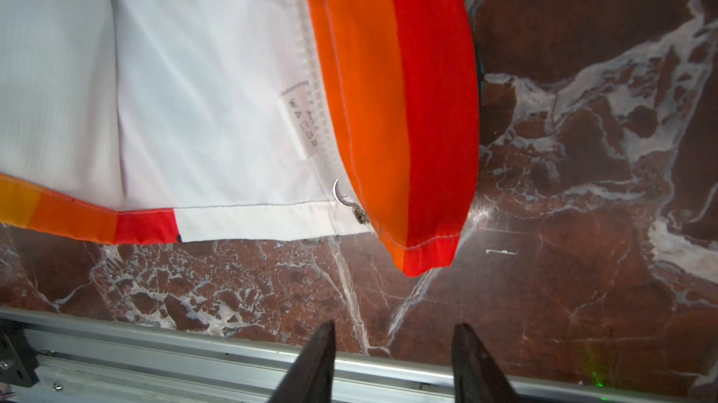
**Question:** Horizontal and vertical move so the jaws point at the small white care label at x=299, y=121, in cm?
**Answer:** left 4.7 / up 4.3

**Question:** By how much should the gripper move forward to bring its tips level with the small white care label at x=299, y=121, in cm?
**Answer:** 8.8

